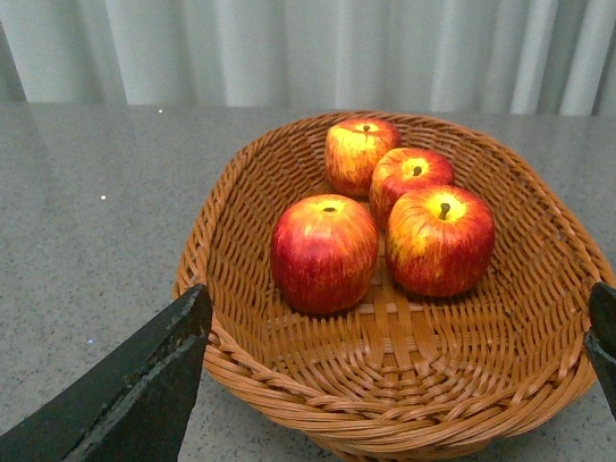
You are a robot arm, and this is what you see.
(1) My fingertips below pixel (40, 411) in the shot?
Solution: no
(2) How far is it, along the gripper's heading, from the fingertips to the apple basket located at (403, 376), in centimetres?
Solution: 8.8 cm
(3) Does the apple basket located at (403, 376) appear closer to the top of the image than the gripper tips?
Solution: no
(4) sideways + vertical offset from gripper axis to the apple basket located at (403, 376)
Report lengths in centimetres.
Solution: 2.0 cm right; 14.0 cm down
